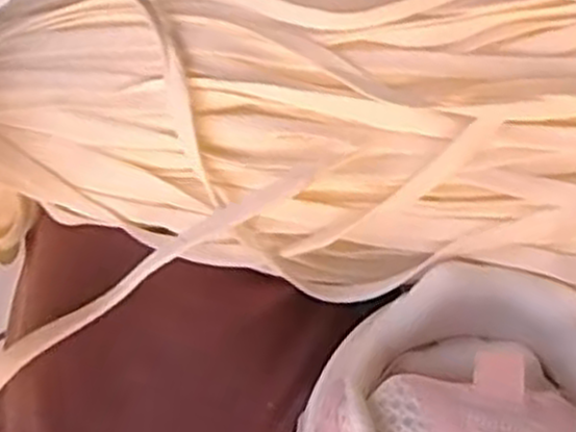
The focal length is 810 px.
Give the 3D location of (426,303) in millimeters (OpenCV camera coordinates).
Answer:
(48, 30, 278)

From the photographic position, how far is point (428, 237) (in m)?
0.277

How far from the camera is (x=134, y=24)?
27.3 cm

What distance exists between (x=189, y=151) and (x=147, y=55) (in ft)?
0.112

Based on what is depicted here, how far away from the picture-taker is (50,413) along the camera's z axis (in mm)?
279

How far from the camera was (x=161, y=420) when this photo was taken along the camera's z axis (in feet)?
0.864

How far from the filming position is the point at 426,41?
26.4 cm

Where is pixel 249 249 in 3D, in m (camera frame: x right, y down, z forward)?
(-0.011, 0.010, 0.284)

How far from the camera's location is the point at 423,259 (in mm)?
278

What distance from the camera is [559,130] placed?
10.06 inches

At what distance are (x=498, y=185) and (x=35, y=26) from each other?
0.163 meters

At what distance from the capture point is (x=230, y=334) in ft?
0.926

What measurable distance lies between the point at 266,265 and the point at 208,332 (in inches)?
1.09

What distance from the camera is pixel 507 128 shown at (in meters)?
0.258

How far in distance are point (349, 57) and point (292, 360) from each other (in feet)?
0.348

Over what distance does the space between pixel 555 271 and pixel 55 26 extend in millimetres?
184

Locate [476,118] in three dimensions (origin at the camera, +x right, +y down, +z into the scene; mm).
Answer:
(61, -32, 255)

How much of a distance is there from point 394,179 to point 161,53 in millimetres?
85
